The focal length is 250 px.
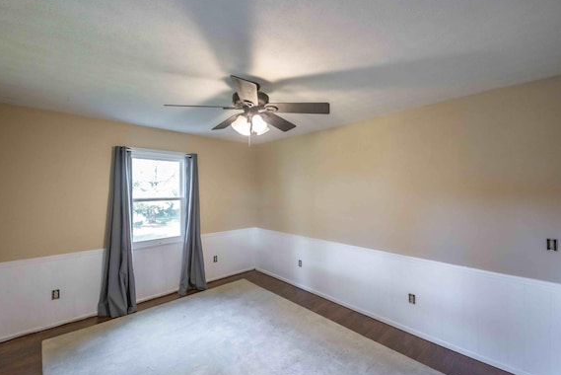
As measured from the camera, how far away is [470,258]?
236 centimetres

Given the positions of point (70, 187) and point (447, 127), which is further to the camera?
point (70, 187)

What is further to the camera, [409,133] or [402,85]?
[409,133]

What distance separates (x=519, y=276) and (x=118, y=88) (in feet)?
12.6

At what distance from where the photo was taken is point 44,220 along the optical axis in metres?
2.80

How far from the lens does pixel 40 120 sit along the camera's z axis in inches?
109

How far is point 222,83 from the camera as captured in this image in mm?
2069

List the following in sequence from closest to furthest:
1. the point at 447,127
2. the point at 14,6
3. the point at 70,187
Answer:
1. the point at 14,6
2. the point at 447,127
3. the point at 70,187

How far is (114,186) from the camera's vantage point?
3.20m

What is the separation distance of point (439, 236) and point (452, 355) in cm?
112

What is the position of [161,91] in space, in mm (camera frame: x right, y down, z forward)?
(-1089, -877, 2245)

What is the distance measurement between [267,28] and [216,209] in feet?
11.3

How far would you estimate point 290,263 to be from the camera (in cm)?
420

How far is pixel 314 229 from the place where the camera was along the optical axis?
3840 mm

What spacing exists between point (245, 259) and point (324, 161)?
247 centimetres

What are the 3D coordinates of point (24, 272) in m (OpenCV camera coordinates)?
(-2.80, 0.93, 2.67)

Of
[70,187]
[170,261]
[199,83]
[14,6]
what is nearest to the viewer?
[14,6]

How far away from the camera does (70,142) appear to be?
2.95 m

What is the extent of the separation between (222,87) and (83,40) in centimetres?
95

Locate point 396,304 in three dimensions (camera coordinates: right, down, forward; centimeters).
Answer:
(135, 136, 287)

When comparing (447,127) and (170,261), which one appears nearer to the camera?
(447,127)

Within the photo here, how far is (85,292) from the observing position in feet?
10.0

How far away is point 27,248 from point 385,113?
432cm
